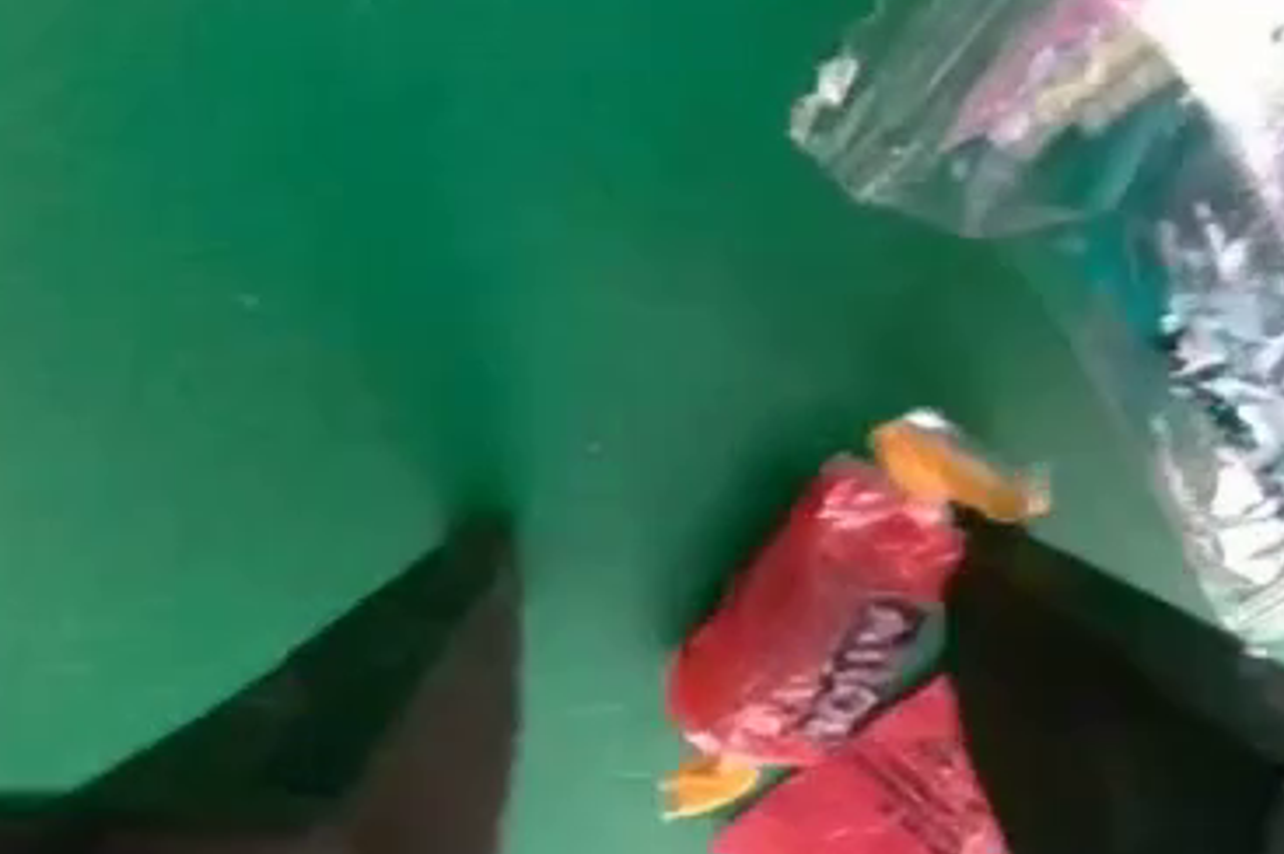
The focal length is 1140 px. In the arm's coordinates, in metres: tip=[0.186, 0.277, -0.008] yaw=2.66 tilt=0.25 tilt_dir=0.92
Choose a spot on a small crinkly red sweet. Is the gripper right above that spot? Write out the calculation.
Small crinkly red sweet: pixel (806, 635)
Where the gripper would land: (752, 558)
Offset right in the picture ≈ 0.003 m
Offset up in the picture ≈ 0.005 m, ignoring height (the point only appears below the landing spot because of the viewpoint)
Picture right, in the arm's axes = (cos(yaw), sin(yaw)) = (cos(2.66), sin(2.66)) = (-0.886, 0.463)
Picture up, in the arm's axes = (-sin(yaw), cos(yaw)) = (-0.463, -0.886)
Move = offset right × picture right + offset up × picture up = 0.003 × (-0.886, 0.463) + 0.005 × (-0.463, -0.886) = (-0.005, -0.003) m
Goal = tip + move = (0.186, 0.277) + (-0.005, -0.003) = (0.181, 0.274) m
Distance to move = √((-0.005)² + (-0.003)²) = 0.006 m
Lined up (within 0.02 m)? 0.006 < 0.02, so yes
